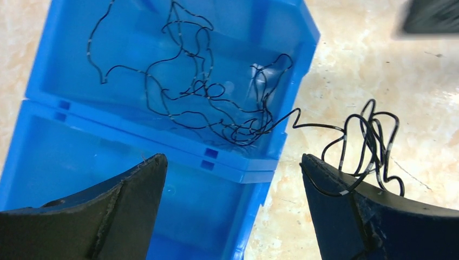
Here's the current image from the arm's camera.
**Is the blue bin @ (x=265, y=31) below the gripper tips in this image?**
No.

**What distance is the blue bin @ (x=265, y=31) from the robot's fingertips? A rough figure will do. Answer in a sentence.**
Distance is 164 mm.

